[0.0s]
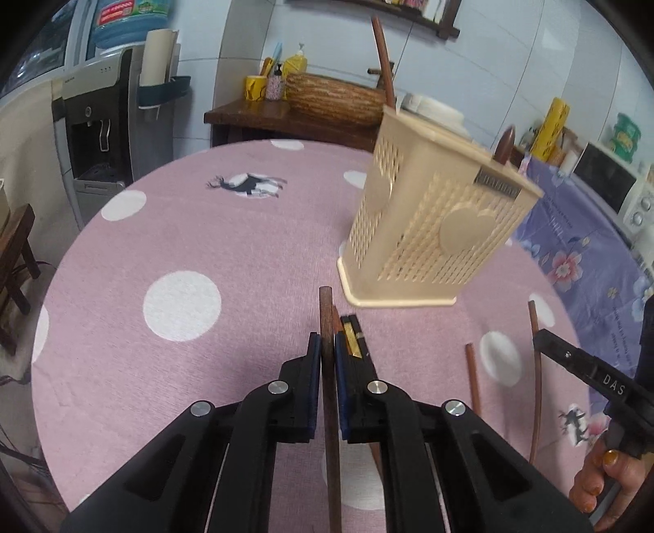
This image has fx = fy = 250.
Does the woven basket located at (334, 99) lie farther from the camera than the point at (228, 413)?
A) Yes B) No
A)
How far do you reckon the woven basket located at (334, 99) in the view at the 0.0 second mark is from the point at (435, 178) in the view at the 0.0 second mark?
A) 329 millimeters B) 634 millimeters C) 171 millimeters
B)
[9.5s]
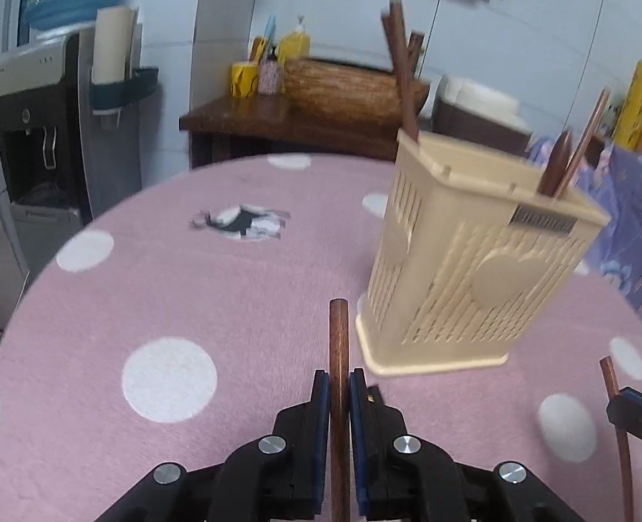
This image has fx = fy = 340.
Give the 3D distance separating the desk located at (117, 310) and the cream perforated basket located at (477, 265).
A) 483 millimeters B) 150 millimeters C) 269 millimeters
C)
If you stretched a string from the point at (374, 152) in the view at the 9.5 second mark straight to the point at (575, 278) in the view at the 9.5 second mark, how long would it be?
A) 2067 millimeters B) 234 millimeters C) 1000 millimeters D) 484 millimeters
D)
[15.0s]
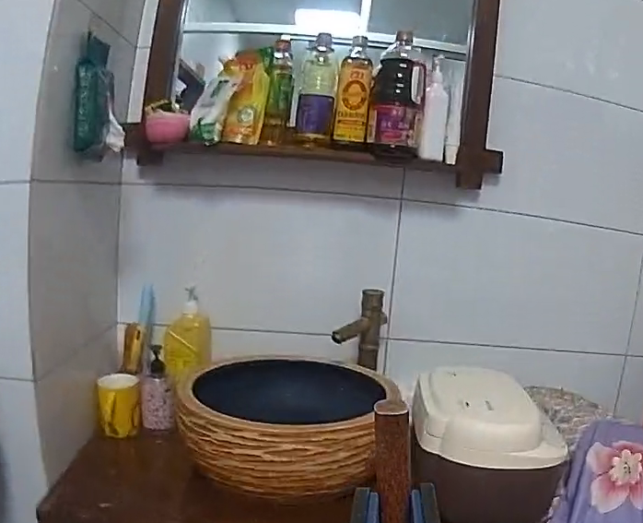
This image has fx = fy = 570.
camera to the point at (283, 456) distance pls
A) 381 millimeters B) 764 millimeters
B)
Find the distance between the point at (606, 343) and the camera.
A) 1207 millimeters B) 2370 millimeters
A)
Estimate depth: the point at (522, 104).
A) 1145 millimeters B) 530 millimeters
A)
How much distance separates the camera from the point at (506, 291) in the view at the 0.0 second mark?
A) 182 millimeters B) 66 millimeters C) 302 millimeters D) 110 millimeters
C)
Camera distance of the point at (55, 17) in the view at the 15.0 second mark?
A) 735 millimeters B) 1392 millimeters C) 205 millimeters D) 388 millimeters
A)
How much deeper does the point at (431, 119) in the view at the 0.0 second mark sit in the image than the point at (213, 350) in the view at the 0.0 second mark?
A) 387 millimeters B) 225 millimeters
A)
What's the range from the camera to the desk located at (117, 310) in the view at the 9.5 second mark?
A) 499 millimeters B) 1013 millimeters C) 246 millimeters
C)
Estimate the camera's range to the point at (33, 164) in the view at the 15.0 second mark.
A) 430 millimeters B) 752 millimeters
B)
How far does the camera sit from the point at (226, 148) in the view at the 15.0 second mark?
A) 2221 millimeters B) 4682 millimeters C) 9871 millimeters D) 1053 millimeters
D)
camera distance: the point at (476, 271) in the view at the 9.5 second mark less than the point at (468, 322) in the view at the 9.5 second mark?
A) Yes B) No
A)
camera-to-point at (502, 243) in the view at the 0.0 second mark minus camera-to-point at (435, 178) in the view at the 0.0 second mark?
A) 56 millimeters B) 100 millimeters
A)
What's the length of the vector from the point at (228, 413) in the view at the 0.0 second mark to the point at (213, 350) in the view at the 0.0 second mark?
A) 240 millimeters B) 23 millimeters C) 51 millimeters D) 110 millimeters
D)
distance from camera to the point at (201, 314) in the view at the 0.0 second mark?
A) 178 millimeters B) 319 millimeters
A)
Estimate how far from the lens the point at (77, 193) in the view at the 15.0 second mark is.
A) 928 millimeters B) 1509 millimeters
A)
